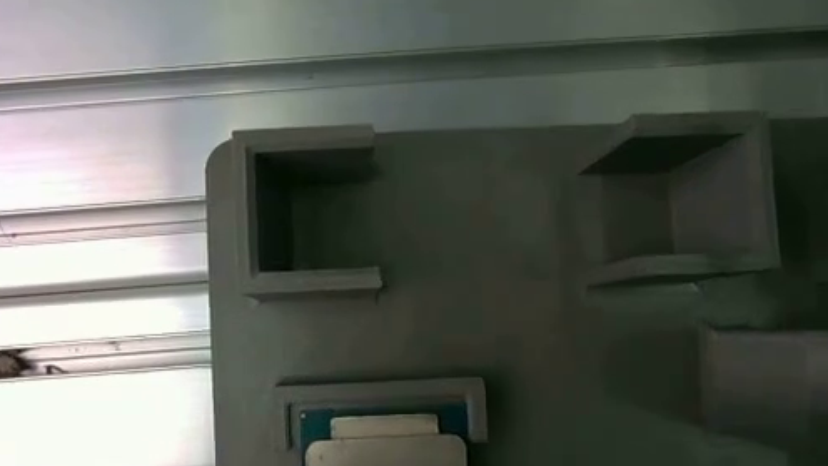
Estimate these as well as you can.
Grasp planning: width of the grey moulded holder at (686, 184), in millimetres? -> 48 mm
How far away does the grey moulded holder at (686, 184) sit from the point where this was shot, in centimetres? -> 18.2 cm
